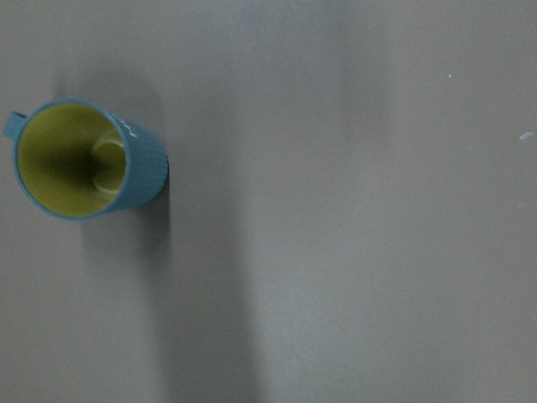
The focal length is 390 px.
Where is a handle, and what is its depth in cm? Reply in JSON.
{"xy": [15, 121], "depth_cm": 28.8}
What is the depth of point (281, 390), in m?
0.37
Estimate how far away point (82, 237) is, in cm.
37.1
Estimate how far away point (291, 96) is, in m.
0.36
